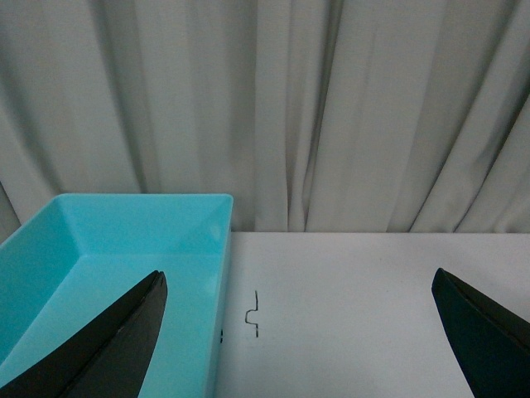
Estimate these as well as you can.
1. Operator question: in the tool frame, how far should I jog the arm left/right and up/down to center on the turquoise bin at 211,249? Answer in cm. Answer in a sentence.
In the tool frame, pointing the fingers straight at the turquoise bin at 211,249 calls for a shift of 8.8 cm to the left and 23.7 cm down.
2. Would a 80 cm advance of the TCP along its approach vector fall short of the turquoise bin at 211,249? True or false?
false
